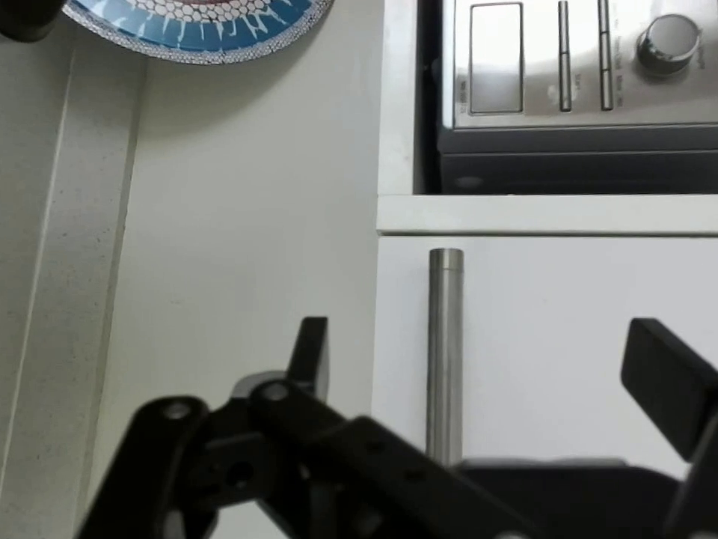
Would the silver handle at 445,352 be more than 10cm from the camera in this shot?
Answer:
Yes
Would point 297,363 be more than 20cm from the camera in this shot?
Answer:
No
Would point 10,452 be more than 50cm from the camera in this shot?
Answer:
Yes
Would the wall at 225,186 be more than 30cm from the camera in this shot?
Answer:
Yes
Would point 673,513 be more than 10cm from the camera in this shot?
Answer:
No
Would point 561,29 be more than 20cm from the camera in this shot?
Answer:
Yes
